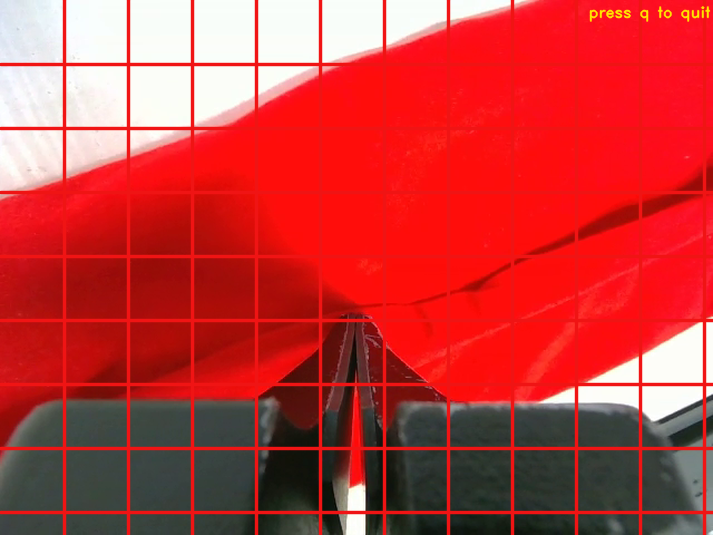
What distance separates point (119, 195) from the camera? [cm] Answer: 11.8 centimeters
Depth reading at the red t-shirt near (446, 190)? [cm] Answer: 16.0 centimeters
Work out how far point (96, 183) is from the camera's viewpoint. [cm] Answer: 11.5 centimeters
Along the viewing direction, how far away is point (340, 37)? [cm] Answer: 12.2 centimeters
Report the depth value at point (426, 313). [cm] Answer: 17.8 centimeters
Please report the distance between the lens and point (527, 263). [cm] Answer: 18.8 centimeters
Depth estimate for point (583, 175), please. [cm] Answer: 18.0 centimeters
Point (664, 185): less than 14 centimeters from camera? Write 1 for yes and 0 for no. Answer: 0
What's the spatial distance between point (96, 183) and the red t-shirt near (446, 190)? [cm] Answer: 11.1 centimeters
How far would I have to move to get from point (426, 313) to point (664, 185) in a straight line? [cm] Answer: 12.5 centimeters
